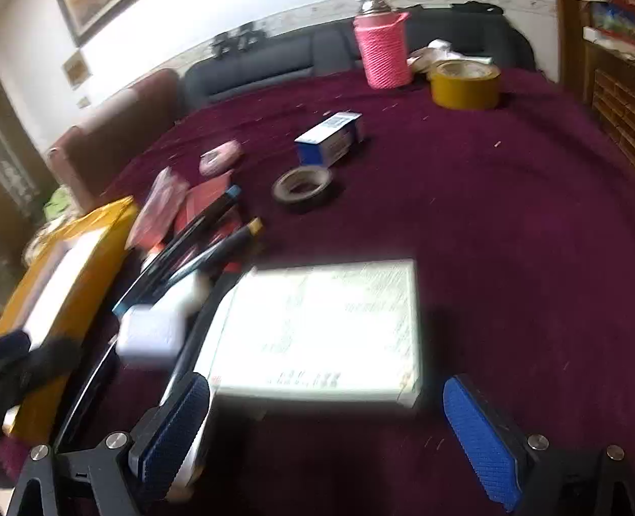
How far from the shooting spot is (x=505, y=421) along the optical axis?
6.7 cm

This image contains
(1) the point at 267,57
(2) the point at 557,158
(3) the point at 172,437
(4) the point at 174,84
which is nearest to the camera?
(3) the point at 172,437

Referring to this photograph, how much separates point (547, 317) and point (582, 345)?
0.099ft

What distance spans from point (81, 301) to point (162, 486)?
0.269 metres

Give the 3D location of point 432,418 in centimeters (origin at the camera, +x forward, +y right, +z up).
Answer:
(13.6, 5.9, -8.1)

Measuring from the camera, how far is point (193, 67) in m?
1.474

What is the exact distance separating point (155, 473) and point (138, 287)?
8.12 inches

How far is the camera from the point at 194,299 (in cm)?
21.2

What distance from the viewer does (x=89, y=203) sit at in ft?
4.029

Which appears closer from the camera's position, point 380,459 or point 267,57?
point 380,459

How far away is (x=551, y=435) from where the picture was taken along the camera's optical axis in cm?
10.6

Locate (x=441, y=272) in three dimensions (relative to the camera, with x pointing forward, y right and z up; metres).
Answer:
(0.198, 0.083, -0.009)

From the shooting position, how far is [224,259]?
24.1cm

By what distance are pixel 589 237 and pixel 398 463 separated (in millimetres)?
220

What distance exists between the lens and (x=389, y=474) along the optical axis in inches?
4.82

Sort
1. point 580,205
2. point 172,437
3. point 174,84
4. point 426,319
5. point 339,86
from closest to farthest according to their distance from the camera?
point 172,437 < point 426,319 < point 580,205 < point 339,86 < point 174,84

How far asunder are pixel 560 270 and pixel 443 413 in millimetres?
133

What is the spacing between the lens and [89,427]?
0.177 m

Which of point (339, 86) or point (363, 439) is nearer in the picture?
point (363, 439)

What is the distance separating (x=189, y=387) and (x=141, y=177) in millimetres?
555

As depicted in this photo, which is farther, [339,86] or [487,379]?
[339,86]

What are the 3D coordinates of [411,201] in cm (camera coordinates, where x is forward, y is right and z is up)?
(25.7, 8.0, 5.0)

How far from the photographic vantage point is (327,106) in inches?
18.80
